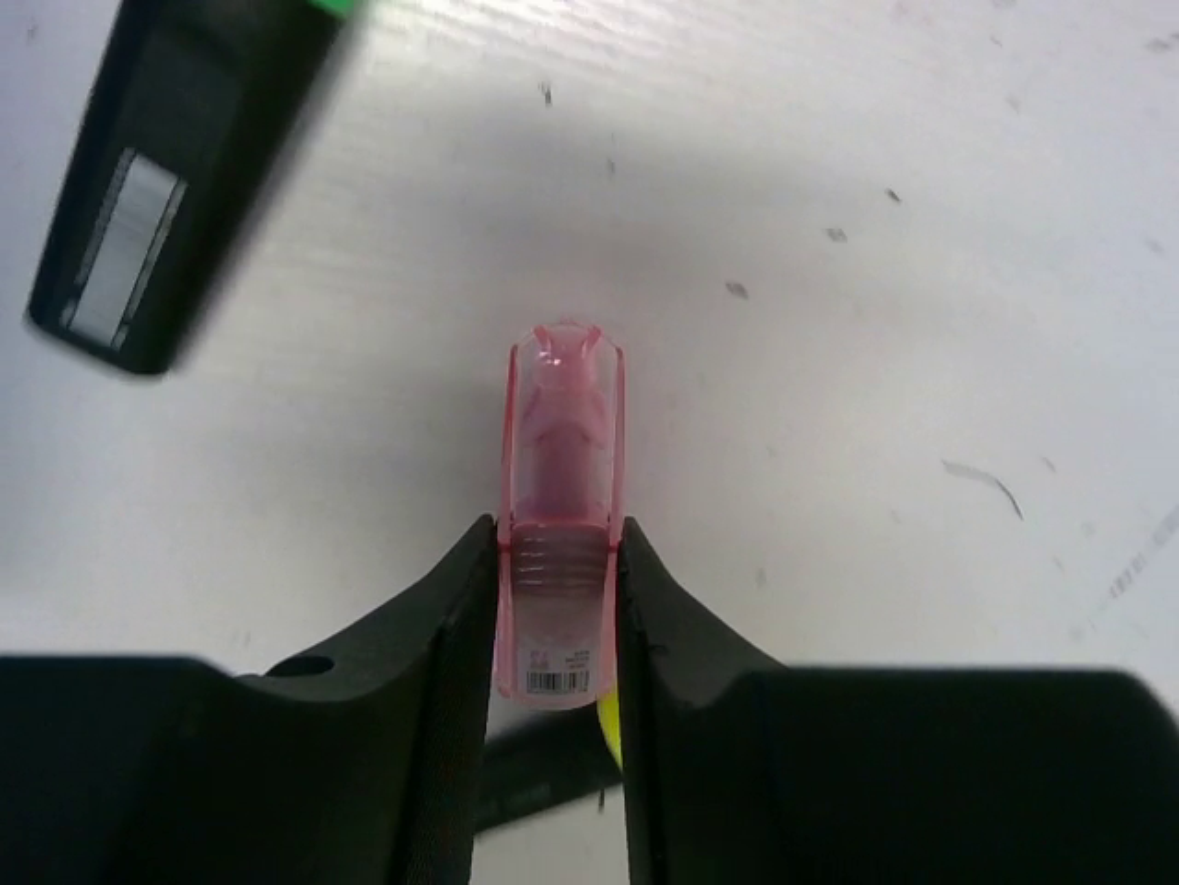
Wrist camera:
- estimated width of the translucent pink cap: 24 millimeters
- spatial distance the translucent pink cap located at 562,423 to the green highlighter located at 203,91: 76 millimeters
- the green highlighter z-depth: 107 millimeters
